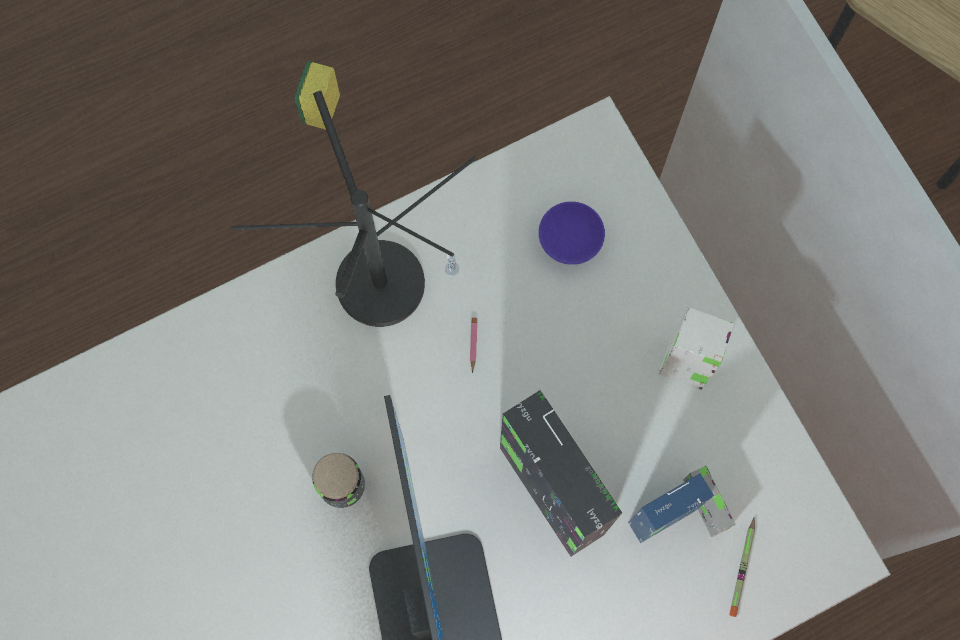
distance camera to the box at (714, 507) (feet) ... 6.5
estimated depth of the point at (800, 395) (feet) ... 8.8
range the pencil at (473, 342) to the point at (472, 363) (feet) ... 0.1
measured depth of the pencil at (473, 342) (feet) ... 7.0
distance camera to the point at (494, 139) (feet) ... 10.6
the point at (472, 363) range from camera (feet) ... 6.9
